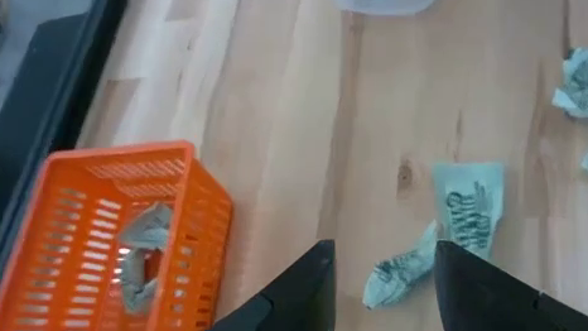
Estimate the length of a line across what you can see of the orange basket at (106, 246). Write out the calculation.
True span ≈ 11.8 cm
Edges: (14, 241), (227, 241)
Span in the image = 227 - 14 = 213 px
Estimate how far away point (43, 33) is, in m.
1.984
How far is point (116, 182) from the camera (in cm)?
25.8
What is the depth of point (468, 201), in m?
0.202
